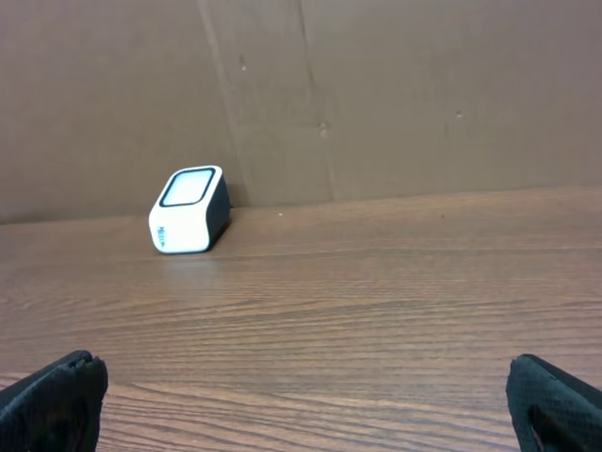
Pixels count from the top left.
**depth of pixel column 10, row 143
No need to be exact. Answer in a sentence.**
It's 0.80 meters away.

**how far away is pixel column 296, row 388 from the camera in this shot
No need to be exact. Answer in a sentence.**
It's 0.33 meters away.

**Which has the lower depth value, pixel column 309, row 70 or pixel column 275, row 363? Tell me briefly.**
Pixel column 275, row 363, I think.

**Which of pixel column 233, row 167 and pixel column 241, row 387 is at the front, depth-wise? Tell me briefly.**
Pixel column 241, row 387, by the look of it.

**From where this photo was taken, how far away is pixel column 383, row 156? No need to be exact. Answer in a sentence.**
It's about 0.60 meters away.

**How much is the distance from pixel column 309, row 70 to pixel column 275, row 363? No need to be exact. Answer in a sentence.**
It's about 0.40 meters.

